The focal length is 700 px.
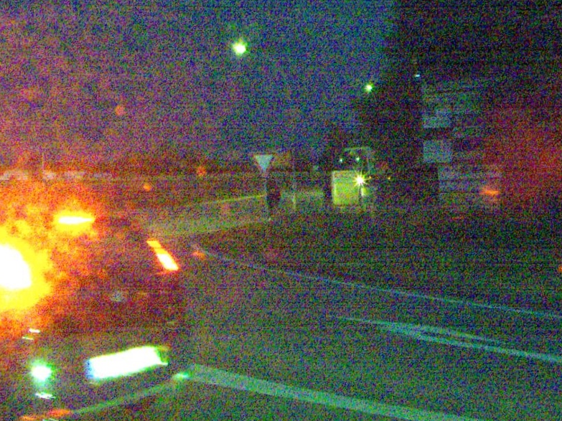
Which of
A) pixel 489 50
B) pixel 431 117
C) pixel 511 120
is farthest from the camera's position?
pixel 431 117

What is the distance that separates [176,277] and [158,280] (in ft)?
0.59

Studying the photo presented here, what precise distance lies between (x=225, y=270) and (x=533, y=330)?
7.96 m

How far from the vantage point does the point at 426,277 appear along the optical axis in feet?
40.0

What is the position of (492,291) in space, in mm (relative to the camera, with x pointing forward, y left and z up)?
(10636, -3246, -1198)

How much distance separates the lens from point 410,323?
8631 mm

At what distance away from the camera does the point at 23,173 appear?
4437cm

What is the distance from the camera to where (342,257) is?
51.2ft

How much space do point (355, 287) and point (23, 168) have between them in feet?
121

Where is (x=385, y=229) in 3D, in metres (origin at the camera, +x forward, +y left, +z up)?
(21.72, -3.27, -0.57)

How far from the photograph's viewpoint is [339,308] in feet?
32.1

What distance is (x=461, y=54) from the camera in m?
26.0

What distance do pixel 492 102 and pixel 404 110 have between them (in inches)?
233

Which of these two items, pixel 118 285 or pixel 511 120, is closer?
pixel 118 285

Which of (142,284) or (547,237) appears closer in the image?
(142,284)

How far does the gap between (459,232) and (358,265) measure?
7.59 metres

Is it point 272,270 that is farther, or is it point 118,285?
point 272,270

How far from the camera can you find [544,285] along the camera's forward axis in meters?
11.2

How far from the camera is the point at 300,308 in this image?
978cm

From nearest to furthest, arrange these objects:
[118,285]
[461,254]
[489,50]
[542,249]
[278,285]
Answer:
[118,285] < [278,285] < [461,254] < [542,249] < [489,50]

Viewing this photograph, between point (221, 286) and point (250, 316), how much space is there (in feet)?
10.5

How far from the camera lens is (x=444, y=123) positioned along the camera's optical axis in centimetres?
2692

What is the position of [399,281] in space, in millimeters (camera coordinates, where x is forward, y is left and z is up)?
(11992, -2046, -1176)
